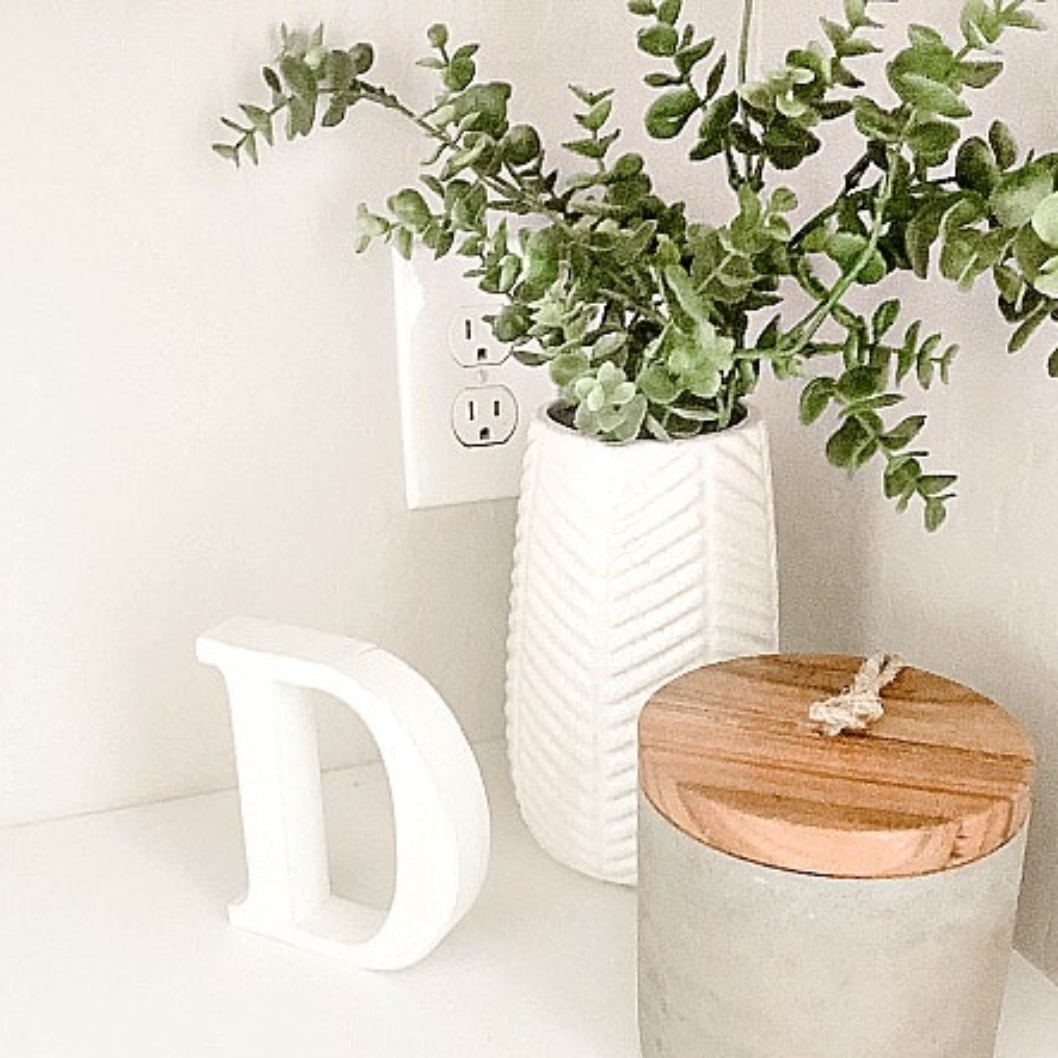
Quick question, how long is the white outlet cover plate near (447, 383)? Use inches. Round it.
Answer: Roughly 4 in.
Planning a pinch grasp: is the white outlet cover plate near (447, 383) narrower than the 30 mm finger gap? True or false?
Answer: False.
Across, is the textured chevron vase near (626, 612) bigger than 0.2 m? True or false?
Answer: False.
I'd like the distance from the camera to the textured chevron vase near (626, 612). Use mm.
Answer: Roughly 1021 mm.
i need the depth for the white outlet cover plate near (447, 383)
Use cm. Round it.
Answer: Roughly 114 cm.
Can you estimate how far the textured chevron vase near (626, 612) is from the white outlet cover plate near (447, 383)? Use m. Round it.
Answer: Roughly 0.17 m.
